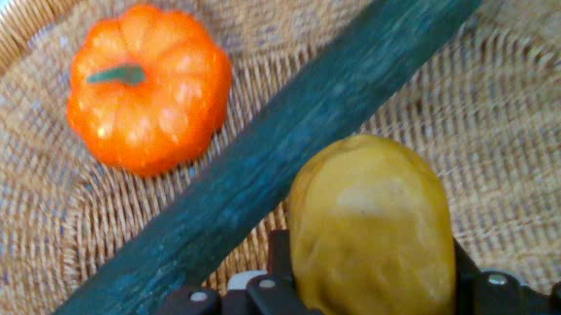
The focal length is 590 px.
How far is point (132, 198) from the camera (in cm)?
31.5
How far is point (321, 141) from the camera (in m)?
0.259
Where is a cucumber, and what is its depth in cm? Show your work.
Location: (260, 189)
Edges: (217, 158), (269, 211)
Apparent size = √((269 - 217)² + (211 - 158)²) = 74 px
Actual size ≈ 3.3 cm
Distance from the camera = focal length × actual size / apparent size = 590 × 3.3 / 74 = 26.3 cm
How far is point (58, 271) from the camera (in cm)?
30.7
